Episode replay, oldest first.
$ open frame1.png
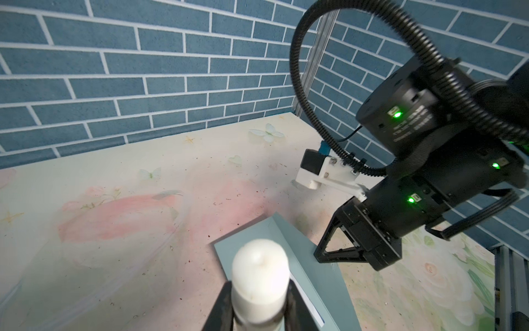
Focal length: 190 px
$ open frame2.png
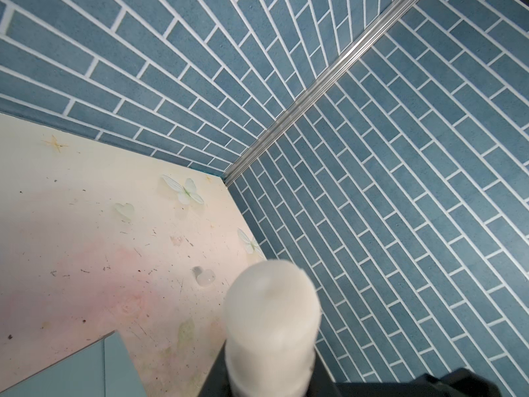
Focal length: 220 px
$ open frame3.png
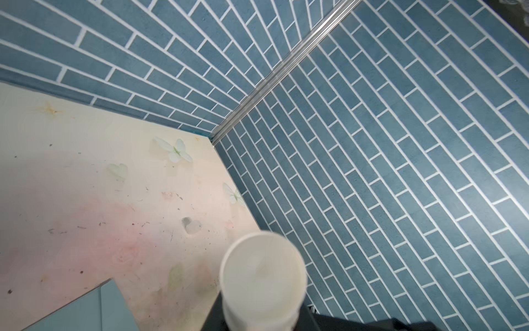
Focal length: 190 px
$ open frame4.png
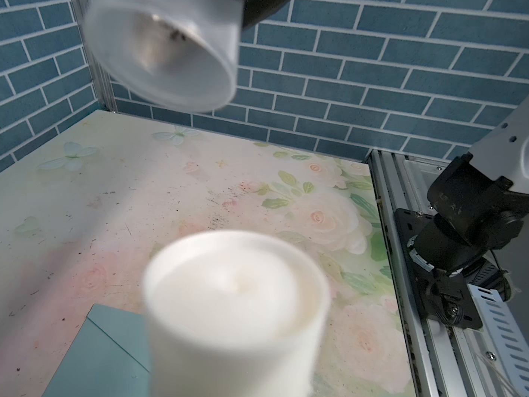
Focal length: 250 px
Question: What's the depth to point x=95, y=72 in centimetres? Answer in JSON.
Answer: {"estimate_cm": 63}

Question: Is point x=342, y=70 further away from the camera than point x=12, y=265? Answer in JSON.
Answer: {"estimate": true}

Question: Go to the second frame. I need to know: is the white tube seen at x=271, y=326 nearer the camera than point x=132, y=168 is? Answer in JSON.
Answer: {"estimate": true}

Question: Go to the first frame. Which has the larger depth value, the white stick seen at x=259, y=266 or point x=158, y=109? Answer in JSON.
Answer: {"estimate": "point x=158, y=109"}

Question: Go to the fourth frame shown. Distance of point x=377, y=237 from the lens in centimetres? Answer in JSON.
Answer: {"estimate_cm": 46}

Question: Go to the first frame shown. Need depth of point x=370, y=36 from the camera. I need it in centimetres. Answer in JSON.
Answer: {"estimate_cm": 56}

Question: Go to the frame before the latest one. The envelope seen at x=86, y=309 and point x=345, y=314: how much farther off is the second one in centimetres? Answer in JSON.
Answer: {"estimate_cm": 41}

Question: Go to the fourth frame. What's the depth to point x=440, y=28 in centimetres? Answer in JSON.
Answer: {"estimate_cm": 54}

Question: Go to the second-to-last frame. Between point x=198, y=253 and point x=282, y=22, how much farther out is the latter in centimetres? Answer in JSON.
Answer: {"estimate_cm": 11}

